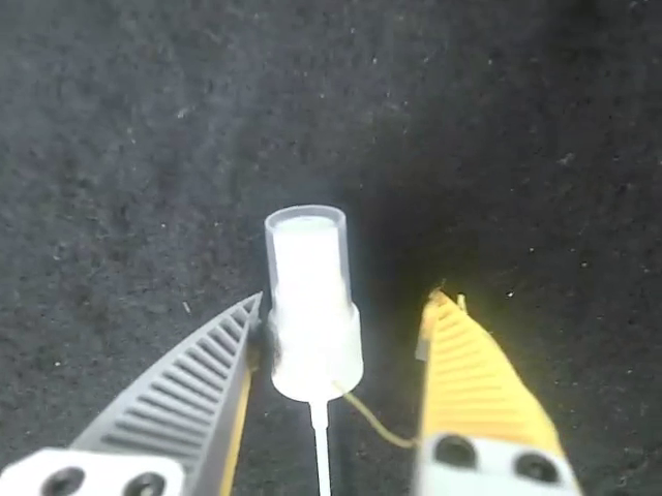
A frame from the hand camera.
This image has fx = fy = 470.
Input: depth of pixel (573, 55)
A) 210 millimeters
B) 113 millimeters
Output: B
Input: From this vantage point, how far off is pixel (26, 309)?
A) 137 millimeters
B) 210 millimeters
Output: A
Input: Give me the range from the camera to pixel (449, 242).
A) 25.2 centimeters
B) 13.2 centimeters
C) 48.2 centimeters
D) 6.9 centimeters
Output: B
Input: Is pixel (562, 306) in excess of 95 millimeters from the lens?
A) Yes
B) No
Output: A
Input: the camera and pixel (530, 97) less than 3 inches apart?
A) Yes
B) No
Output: B
